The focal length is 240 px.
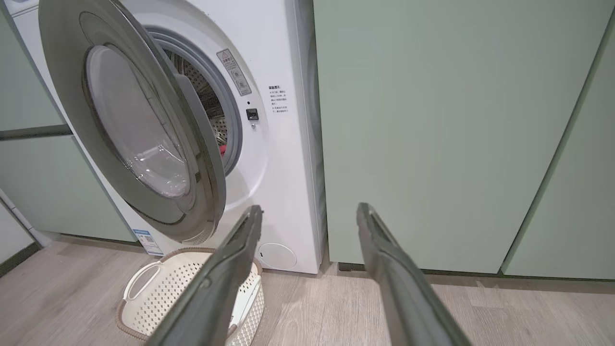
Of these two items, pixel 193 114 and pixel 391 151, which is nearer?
pixel 193 114

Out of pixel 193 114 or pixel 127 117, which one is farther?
pixel 127 117

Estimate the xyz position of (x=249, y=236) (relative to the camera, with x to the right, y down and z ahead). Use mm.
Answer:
(-21, 23, 87)

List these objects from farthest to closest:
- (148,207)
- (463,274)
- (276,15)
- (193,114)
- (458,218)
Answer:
1. (463,274)
2. (148,207)
3. (458,218)
4. (276,15)
5. (193,114)

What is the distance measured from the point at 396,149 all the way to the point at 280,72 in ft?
0.825

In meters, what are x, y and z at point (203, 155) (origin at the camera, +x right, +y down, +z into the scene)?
(-0.149, -0.026, 0.338)

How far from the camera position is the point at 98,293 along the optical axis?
28.43 inches

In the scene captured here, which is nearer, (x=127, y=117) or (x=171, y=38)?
(x=171, y=38)

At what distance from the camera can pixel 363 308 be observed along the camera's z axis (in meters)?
0.595

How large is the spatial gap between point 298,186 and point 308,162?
2.45 inches

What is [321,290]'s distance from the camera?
25.66 inches

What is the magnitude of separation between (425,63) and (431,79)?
2.6cm

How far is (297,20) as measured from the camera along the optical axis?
366 millimetres

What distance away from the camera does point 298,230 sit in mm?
588

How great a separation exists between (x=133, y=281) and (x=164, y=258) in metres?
0.086

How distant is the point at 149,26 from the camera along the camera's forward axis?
41.0 cm

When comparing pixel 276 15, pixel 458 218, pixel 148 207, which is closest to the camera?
pixel 276 15

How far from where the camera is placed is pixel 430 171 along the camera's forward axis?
0.448m

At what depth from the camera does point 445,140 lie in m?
0.413

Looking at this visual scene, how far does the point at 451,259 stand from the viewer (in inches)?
21.81

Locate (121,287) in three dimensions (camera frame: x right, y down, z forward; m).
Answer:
(-0.606, 0.370, 0.739)

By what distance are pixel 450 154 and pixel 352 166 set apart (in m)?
0.178

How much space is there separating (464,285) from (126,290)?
848mm
